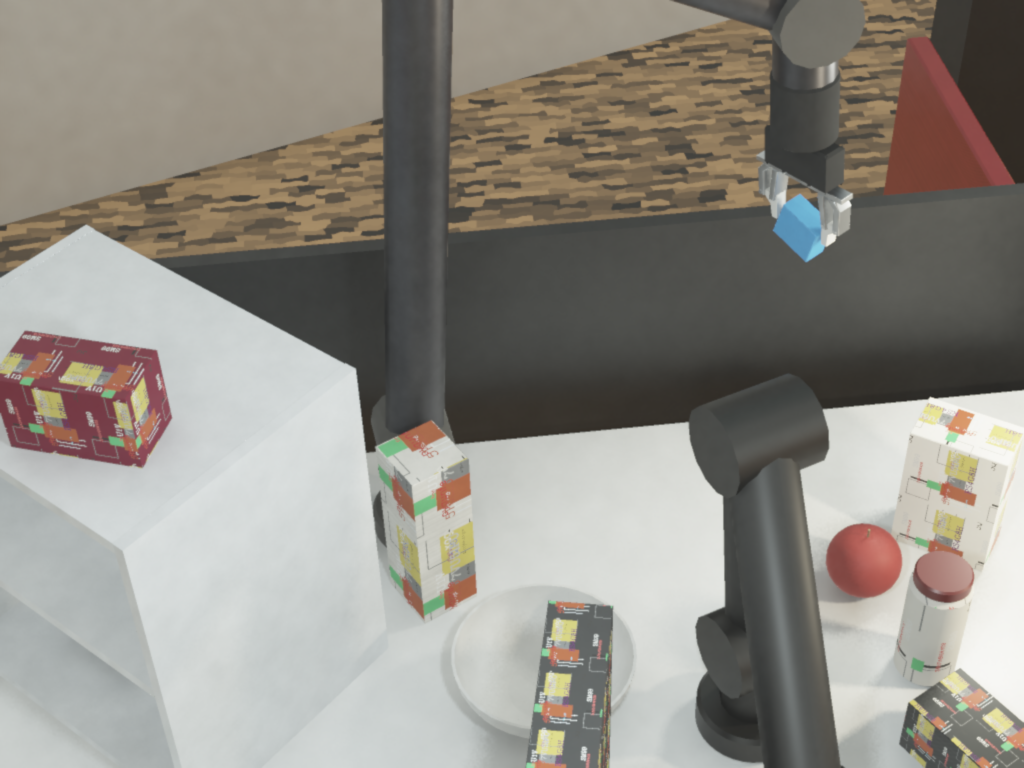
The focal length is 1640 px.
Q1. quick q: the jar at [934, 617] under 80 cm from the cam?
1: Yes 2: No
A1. 2

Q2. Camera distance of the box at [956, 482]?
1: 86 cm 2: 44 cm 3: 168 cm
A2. 3

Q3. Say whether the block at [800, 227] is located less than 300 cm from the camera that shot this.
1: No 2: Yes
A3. 2

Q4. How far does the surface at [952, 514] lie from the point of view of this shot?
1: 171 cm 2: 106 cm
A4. 1

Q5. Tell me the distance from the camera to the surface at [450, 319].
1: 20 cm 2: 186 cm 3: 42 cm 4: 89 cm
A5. 2

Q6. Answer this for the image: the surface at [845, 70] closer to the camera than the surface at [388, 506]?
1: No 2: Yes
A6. 1

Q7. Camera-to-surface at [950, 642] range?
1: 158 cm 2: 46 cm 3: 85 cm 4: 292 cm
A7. 1

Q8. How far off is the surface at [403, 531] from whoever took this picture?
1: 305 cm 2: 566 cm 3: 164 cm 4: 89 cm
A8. 3

